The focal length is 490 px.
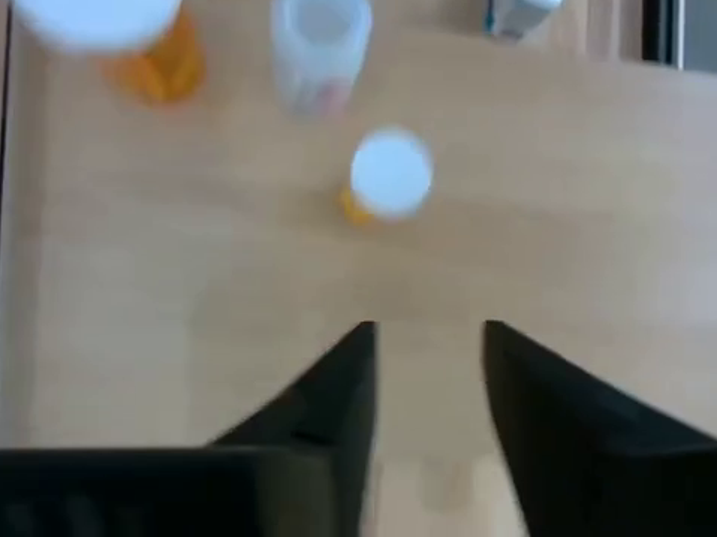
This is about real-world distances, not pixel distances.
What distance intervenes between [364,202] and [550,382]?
0.10 meters

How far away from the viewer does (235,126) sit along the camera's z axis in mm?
211

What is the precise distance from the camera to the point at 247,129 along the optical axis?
0.694ft

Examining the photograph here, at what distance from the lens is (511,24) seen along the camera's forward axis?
354 mm

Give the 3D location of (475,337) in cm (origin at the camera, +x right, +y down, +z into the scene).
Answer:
(5.5, 3.2, 22.6)

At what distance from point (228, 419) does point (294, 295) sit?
5.9cm

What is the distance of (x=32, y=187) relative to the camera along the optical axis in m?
0.20

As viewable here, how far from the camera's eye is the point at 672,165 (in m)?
0.24

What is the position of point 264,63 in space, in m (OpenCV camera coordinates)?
(-0.040, -0.088, 0.213)

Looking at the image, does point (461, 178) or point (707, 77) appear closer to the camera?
point (461, 178)

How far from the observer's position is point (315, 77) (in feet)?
0.57

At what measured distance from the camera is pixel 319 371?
0.08m

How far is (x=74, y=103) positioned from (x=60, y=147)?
0.02 meters

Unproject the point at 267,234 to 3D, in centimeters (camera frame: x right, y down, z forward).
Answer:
(-3.9, -1.5, 21.3)

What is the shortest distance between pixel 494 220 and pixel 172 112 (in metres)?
0.15

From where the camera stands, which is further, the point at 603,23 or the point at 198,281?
the point at 603,23

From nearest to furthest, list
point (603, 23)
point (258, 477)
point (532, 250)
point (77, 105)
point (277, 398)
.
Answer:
point (258, 477) → point (277, 398) → point (77, 105) → point (532, 250) → point (603, 23)

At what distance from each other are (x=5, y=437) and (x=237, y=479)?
0.21 metres

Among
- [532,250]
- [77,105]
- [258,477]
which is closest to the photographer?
[258,477]

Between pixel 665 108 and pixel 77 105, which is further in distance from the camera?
pixel 665 108

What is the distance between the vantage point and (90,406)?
20.3 cm

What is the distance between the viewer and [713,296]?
0.804 ft

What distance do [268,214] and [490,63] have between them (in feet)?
0.41
